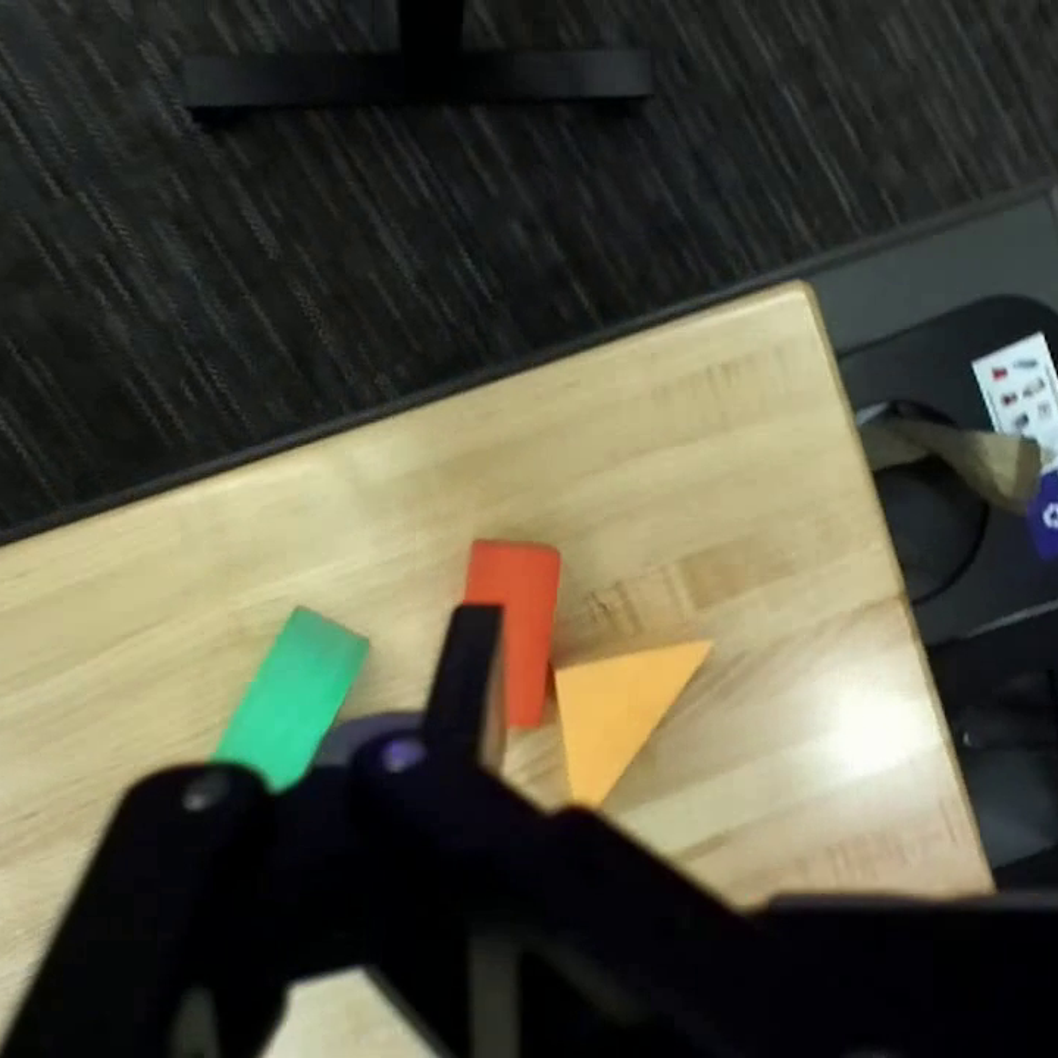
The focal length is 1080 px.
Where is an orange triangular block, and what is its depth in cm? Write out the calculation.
Position in the image: (622, 711)
Edges: (565, 667), (653, 731)
Span in pixels = √((653 - 565)² + (731 - 667)²) = 109 px
True span ≈ 4.9 cm
Distance = focal length × true span / span in pixels = 1080 × 4.9 / 109 = 48.6 cm
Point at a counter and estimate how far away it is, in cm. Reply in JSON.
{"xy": [694, 404], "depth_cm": 50.8}
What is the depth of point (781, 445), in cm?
51.5
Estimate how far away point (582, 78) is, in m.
1.427
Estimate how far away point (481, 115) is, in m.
1.447
